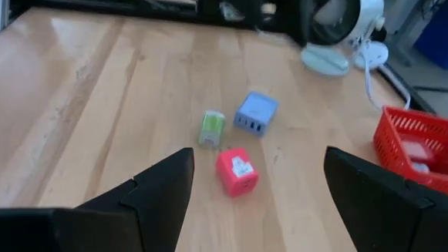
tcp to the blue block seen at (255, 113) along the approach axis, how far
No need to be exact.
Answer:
Roughly 21 cm
